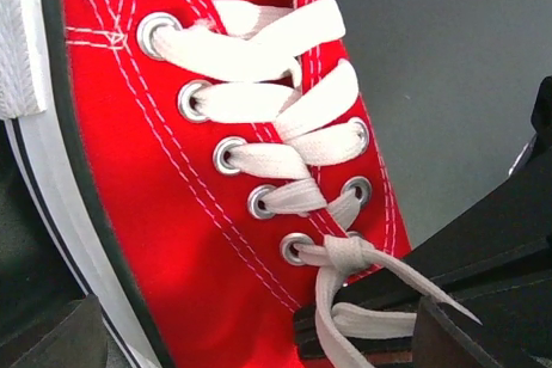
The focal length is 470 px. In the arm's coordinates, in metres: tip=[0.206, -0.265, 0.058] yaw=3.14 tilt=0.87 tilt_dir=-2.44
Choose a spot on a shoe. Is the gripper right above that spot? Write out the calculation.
Shoe: pixel (178, 104)
Going straight down, the gripper lands at: (196, 307)
Error right in the image ≈ -0.010 m
Error up in the image ≈ 0.047 m
Image right, in the arm's axes = (cos(yaw), sin(yaw)) = (cos(3.14), sin(3.14)) = (-1.000, 0.002)
Image up, in the arm's axes = (-sin(yaw), cos(yaw)) = (-0.002, -1.000)
Move = error right × image right + error up × image up = -0.010 × (-1.000, 0.002) + 0.047 × (-0.002, -1.000) = (0.010, -0.047) m
New position = tip + move = (0.206, -0.265) + (0.010, -0.047) = (0.216, -0.312) m
Length of the move = √(0.010² + (-0.047)²) = 0.048 m
Lined up (within 0.02 m)? 0.048 ≥ 0.02, so no
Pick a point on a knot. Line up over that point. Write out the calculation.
Knot: pixel (345, 253)
Going straight down, the gripper lands at: (196, 307)
Error right in the image ≈ 0.028 m
Error up in the image ≈ 0.013 m
Image right, in the arm's axes = (cos(yaw), sin(yaw)) = (cos(3.14), sin(3.14)) = (-1.000, 0.002)
Image up, in the arm's axes = (-sin(yaw), cos(yaw)) = (-0.002, -1.000)
Move = error right × image right + error up × image up = 0.028 × (-1.000, 0.002) + 0.013 × (-0.002, -1.000) = (-0.028, -0.013) m
New position = tip + move = (0.206, -0.265) + (-0.028, -0.013) = (0.178, -0.278) m
Length of the move = √((-0.028)² + (-0.013)²) = 0.031 m
Lined up to begin with (within 0.02 m)? 0.031 ≥ 0.02, so no
